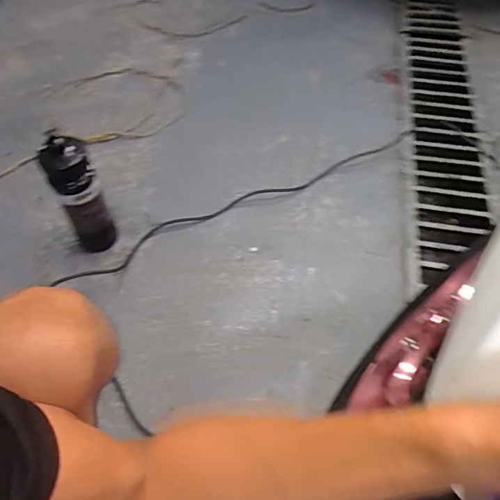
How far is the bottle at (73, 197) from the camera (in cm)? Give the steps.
Endpoints: (50, 130), (108, 249)
True size ≈ 23.6 cm
Size in the image = sqrt((108 - 50)^2 + (249 - 130)^2) = 132 px
Focal length ≈ 460 px
Distance from the camera = focal length * true size / size in the image = 460 * 23.6 / 132 = 82.2 cm
